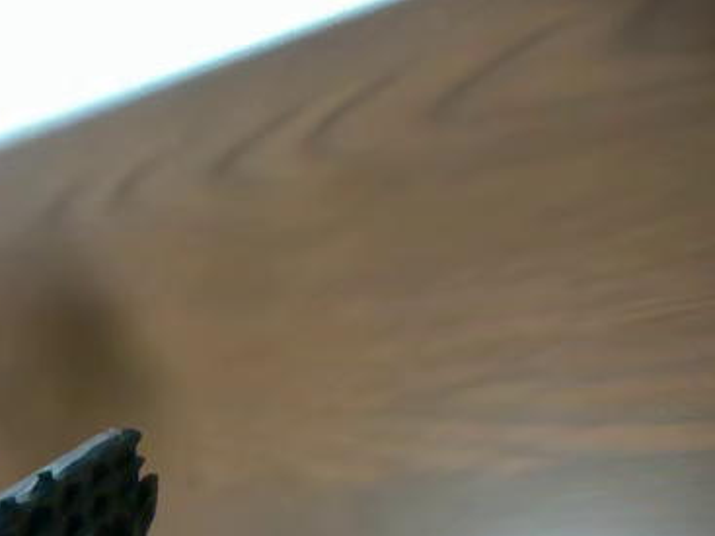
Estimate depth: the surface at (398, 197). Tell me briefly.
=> 17.6 in.
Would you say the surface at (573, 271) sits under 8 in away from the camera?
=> no
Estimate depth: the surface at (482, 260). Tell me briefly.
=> 16.2 in.
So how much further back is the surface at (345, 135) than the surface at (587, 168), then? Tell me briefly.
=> by 3.6 in
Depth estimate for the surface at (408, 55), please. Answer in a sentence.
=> It's 18.2 in away.
